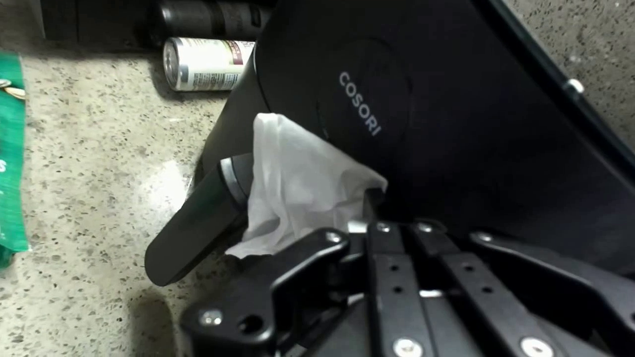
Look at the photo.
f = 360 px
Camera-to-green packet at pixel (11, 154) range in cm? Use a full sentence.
The camera is separated from the green packet at pixel (11, 154) by 27.4 cm.
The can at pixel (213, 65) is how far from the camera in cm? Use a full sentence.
In this image, the depth of the can at pixel (213, 65) is roughly 37.6 cm.
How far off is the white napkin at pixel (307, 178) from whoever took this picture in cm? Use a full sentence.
From the look of it, the white napkin at pixel (307, 178) is 17.3 cm from the camera.
